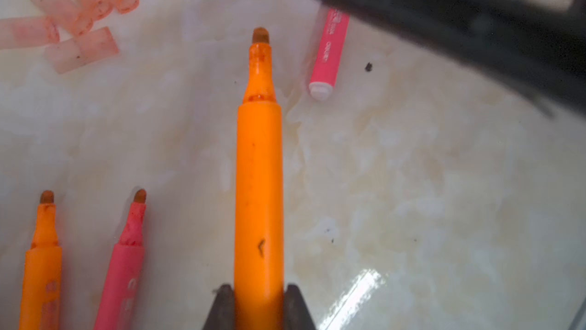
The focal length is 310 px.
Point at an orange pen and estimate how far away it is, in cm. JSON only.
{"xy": [257, 167], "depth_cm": 9.2}
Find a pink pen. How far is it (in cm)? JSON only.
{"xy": [123, 294], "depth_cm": 14.5}
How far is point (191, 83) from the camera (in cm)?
19.4
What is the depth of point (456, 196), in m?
0.197
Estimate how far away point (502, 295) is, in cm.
18.3
